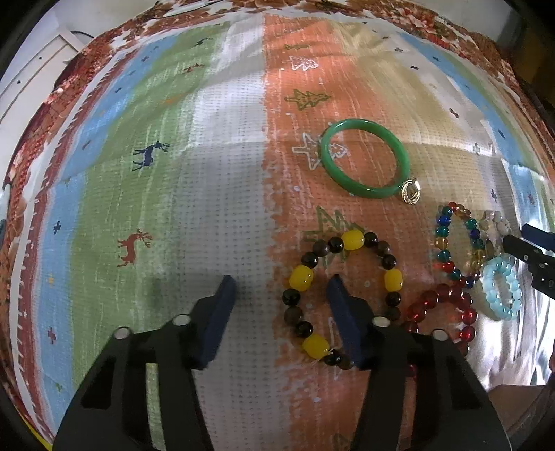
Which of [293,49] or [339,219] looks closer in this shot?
[339,219]

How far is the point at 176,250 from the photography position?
12.4 cm

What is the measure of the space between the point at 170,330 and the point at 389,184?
0.530 feet

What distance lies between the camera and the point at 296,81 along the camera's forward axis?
183mm

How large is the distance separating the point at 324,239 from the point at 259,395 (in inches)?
4.01

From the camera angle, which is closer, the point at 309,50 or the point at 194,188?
the point at 194,188

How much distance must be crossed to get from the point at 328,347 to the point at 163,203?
0.141 meters

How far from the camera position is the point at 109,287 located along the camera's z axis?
11.5 centimetres

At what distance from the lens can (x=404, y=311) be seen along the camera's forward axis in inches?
4.41

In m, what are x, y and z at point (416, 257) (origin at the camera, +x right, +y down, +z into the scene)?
(0.092, 0.019, 0.124)

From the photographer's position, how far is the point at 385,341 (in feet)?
0.206

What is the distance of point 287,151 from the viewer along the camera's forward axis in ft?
0.497

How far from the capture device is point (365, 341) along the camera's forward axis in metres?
0.067

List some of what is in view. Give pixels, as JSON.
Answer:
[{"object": "white cabinet", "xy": [31, 69]}, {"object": "green bangle", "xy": [368, 191]}, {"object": "red bead bracelet", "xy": [430, 298]}, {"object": "gold ring", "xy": [411, 190]}]

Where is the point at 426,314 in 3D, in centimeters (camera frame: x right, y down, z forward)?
(9.6, 5.6, 10.9)

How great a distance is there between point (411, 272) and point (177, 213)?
0.162 m

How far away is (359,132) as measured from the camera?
0.160 m

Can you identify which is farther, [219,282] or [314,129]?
[314,129]
